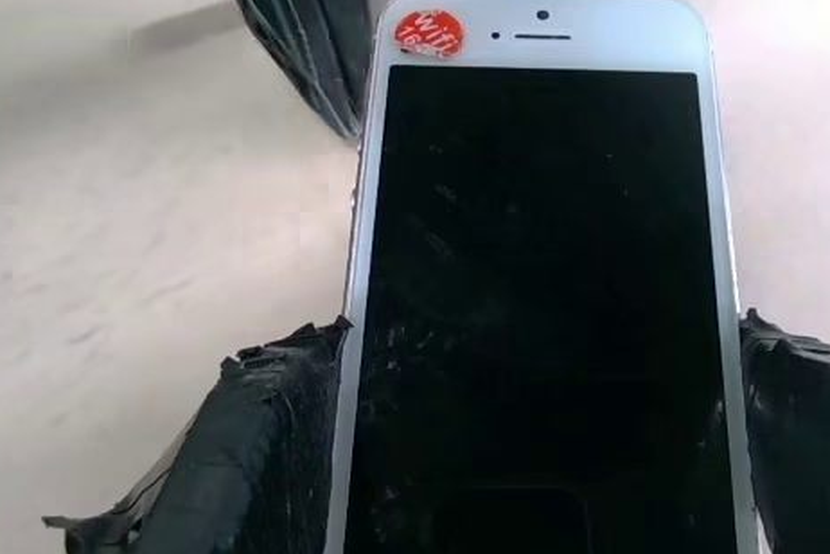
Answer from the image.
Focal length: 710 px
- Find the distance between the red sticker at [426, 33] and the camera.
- 0.126m
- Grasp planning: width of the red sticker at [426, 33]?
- 0.012m
